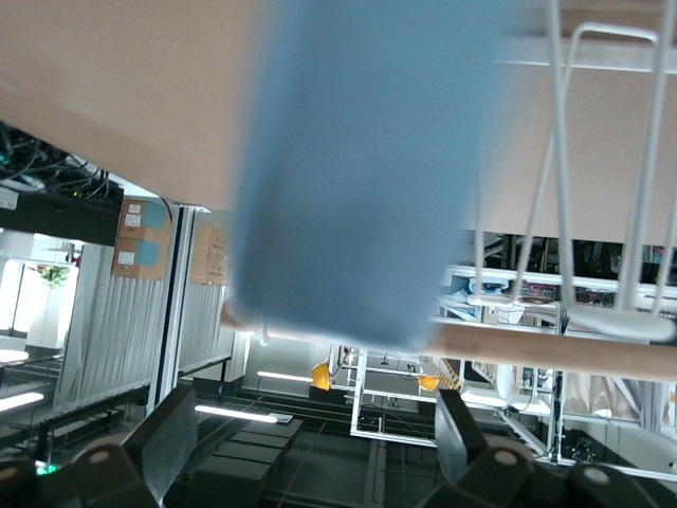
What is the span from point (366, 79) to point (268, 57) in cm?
3.1

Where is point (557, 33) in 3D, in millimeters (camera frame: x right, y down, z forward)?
(118, -123, 221)

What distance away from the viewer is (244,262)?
13.0cm

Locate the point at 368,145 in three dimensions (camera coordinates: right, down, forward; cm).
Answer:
(0.8, -3.6, 12.9)

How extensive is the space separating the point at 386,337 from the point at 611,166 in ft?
1.292

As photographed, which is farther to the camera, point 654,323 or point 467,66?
point 467,66

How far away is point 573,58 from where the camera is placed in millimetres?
235

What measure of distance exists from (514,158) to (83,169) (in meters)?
0.628

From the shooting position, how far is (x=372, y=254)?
132 mm

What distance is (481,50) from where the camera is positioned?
138 millimetres

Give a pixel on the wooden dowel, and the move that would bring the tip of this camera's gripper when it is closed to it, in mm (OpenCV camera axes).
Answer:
[551,351], offset (89, -27, -12)

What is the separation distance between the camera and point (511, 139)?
37.1 cm

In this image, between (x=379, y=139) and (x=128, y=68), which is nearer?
(x=379, y=139)

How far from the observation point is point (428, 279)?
0.444 ft

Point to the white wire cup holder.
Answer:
(560, 180)

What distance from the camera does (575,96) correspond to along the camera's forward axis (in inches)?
11.39

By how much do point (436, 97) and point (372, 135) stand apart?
0.083 ft

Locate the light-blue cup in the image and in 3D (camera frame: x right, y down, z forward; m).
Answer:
[366,169], at (0.008, -0.028, 0.129)

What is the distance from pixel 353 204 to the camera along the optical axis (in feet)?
0.424

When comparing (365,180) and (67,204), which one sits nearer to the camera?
(365,180)
